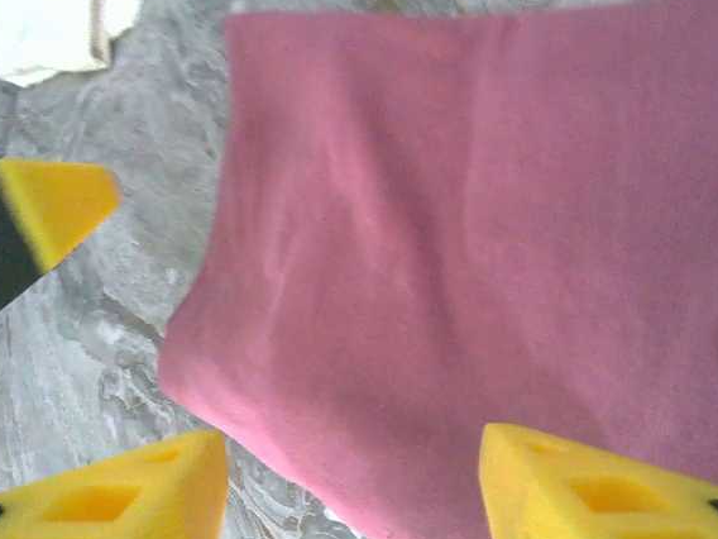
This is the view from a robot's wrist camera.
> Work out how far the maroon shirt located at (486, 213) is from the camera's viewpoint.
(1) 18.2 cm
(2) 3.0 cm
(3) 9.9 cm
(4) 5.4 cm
(1)
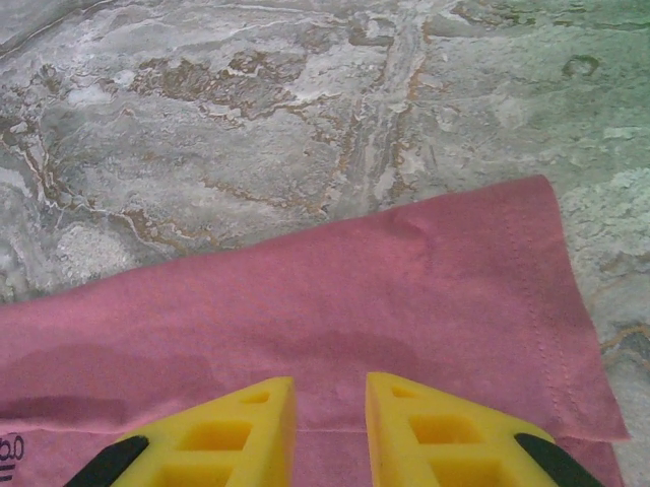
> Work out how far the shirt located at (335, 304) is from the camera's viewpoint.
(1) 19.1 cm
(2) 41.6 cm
(1)
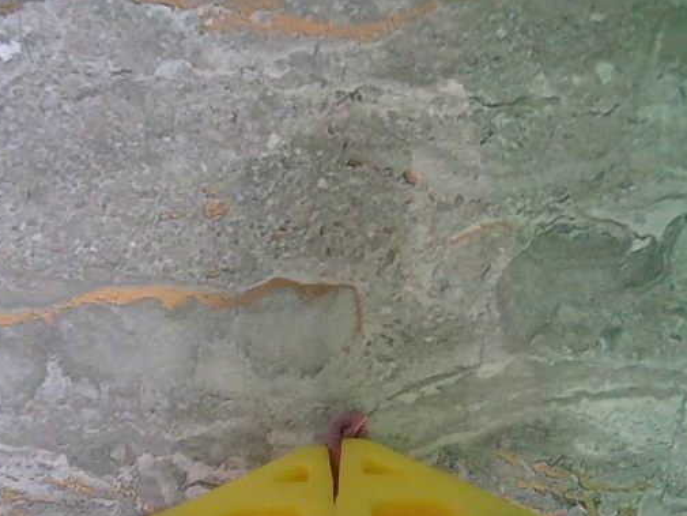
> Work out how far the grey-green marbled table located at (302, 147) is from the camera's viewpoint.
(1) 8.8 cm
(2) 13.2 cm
(1)
